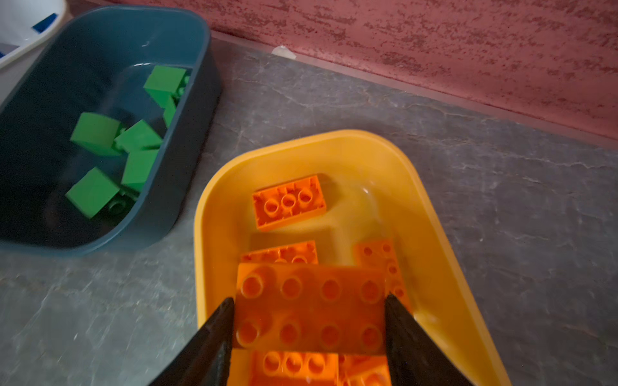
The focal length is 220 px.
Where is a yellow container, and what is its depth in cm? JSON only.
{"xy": [378, 204], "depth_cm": 20.9}
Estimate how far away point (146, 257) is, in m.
0.209
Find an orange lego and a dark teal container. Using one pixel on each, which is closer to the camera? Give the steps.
Orange lego: at (288, 203), depth ≈ 20.4 cm
Dark teal container: at (91, 70), depth ≈ 25.2 cm
Depths: 20.4 < 25.2
Answer: orange lego
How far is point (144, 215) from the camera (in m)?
0.167
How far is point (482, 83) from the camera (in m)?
0.261
